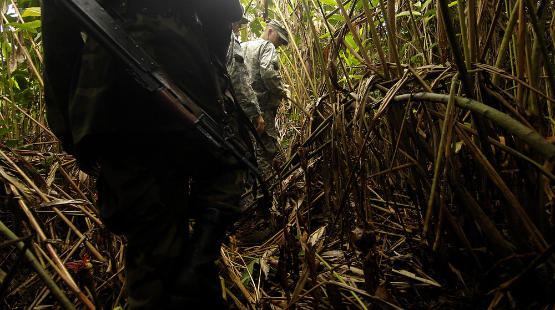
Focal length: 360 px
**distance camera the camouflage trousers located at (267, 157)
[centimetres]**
Approximately 300 centimetres.

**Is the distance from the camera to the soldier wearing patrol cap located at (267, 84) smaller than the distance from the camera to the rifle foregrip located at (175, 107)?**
No

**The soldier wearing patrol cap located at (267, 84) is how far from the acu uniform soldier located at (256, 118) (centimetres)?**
Around 42 centimetres, point to point.

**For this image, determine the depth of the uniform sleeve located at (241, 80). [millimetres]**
Maybe 2805 millimetres.

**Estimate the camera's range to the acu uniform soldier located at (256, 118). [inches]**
The depth is 111 inches.

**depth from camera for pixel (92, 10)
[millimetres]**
Somewhere near 1298 millimetres.

